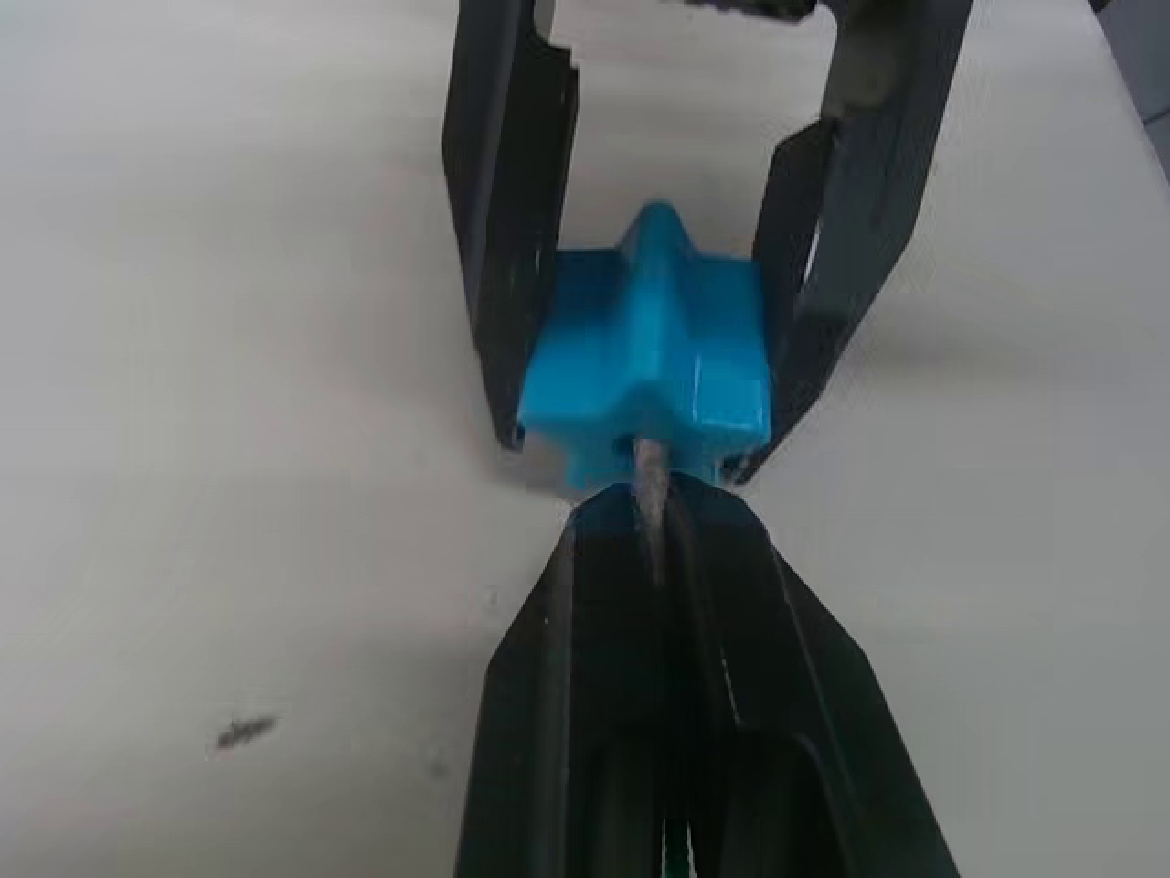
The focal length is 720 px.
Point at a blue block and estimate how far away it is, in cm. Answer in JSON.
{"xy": [646, 374], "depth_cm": 8.8}
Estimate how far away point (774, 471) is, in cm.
11.3
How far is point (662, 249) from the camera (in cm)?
9.8
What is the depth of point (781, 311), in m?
0.094
